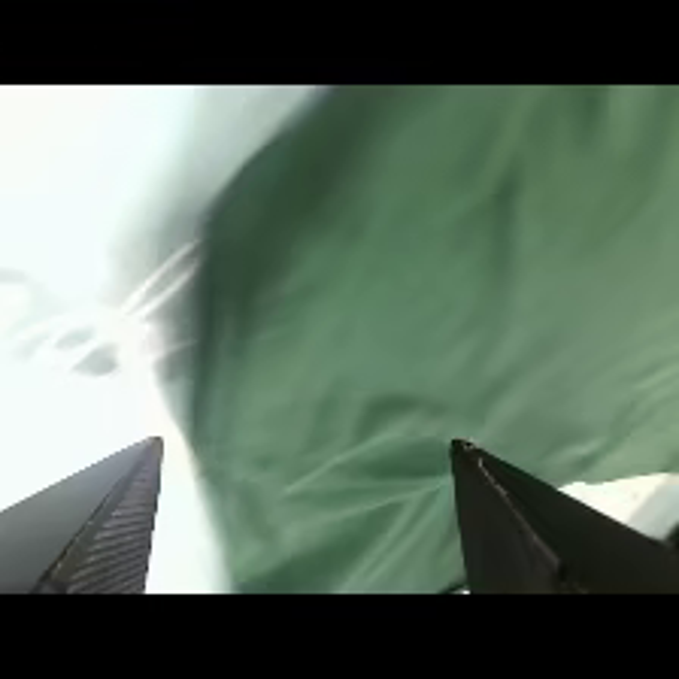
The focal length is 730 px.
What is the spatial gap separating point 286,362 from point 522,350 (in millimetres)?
135

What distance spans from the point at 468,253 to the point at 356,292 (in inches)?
1.97

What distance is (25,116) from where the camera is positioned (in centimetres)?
13.6

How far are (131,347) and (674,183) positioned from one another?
9.92 inches

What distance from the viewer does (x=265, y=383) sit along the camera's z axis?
0.23 meters

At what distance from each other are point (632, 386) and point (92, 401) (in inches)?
13.45

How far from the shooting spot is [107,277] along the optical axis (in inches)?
6.60

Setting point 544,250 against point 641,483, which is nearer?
point 544,250

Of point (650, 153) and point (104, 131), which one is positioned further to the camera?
point (650, 153)

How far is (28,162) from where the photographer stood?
5.56 inches

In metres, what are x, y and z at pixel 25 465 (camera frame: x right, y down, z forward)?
(-0.076, 0.030, 0.190)

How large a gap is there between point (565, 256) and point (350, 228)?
0.417ft

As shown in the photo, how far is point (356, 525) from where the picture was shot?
319 millimetres

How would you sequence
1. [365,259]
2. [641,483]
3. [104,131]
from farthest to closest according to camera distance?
[641,483] > [365,259] > [104,131]

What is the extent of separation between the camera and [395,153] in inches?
7.96

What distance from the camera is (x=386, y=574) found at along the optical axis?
372mm

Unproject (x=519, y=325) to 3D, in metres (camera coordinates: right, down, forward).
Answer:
(0.085, -0.011, 0.304)

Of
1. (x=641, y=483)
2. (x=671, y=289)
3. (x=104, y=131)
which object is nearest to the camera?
(x=104, y=131)

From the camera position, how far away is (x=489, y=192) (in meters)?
0.24

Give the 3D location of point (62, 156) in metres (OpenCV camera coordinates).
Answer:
(-0.051, -0.039, 0.145)

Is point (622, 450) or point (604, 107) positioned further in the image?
point (622, 450)

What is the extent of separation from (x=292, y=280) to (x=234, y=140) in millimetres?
50

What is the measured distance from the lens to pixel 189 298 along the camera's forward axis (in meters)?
0.19
